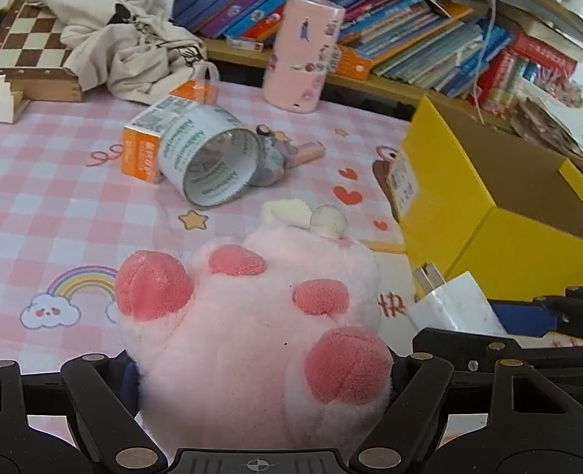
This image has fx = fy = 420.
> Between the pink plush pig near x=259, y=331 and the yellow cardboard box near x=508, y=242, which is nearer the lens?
pink plush pig
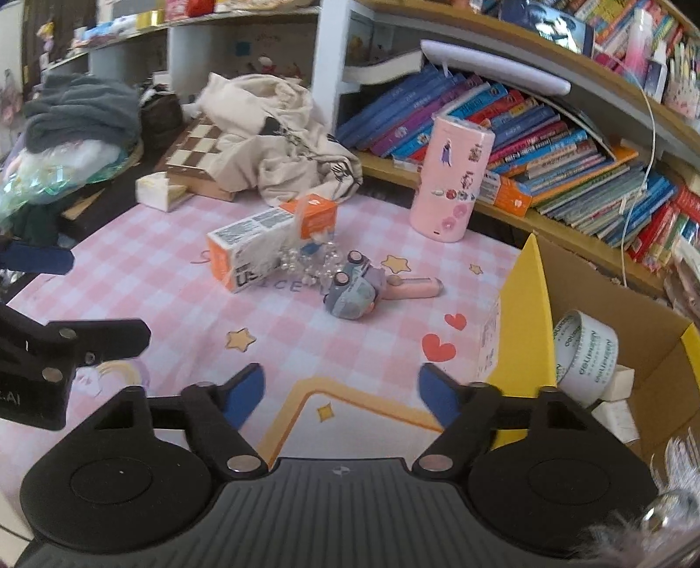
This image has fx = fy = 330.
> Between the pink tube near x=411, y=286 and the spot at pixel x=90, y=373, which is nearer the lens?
spot at pixel x=90, y=373
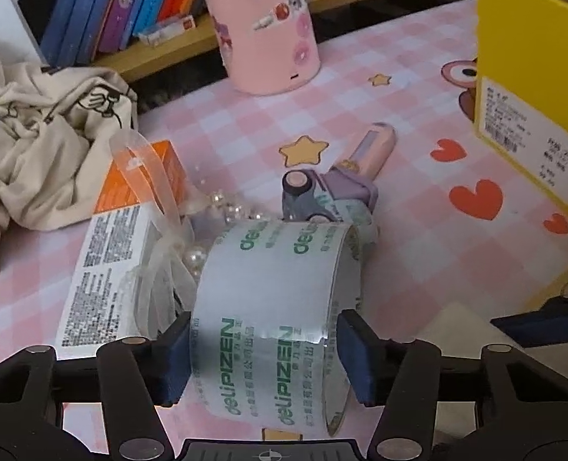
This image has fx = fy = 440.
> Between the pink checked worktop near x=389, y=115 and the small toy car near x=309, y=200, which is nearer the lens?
small toy car
